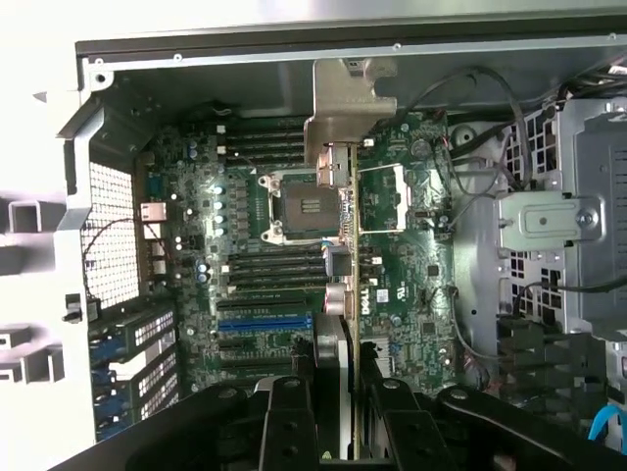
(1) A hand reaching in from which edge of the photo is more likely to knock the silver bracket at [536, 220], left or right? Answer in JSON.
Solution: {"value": "right"}
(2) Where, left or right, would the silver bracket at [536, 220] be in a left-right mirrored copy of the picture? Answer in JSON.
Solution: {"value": "left"}
